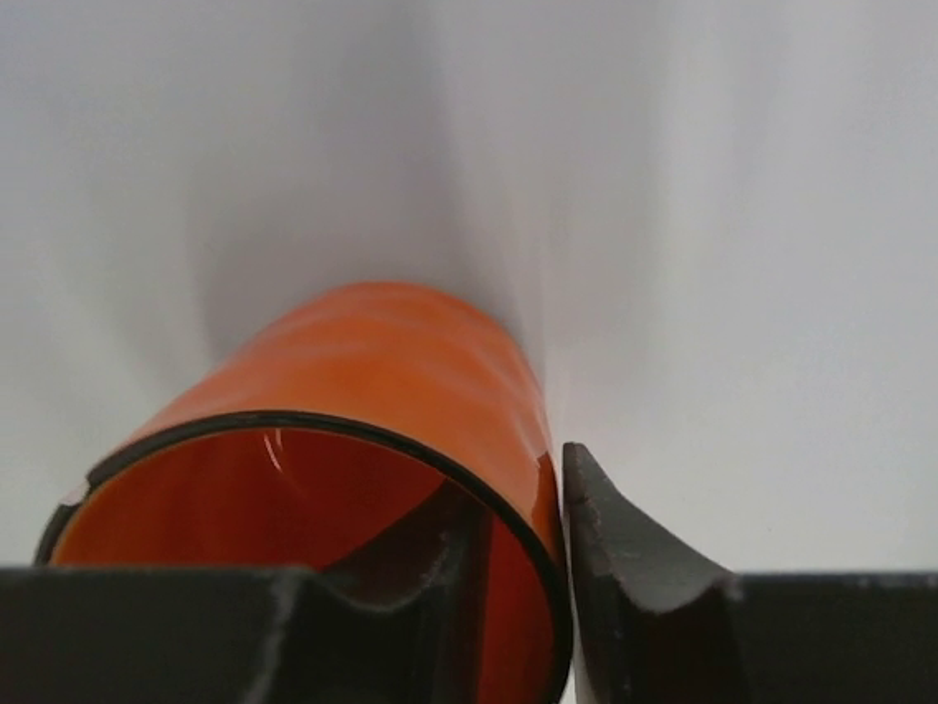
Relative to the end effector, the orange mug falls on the left.
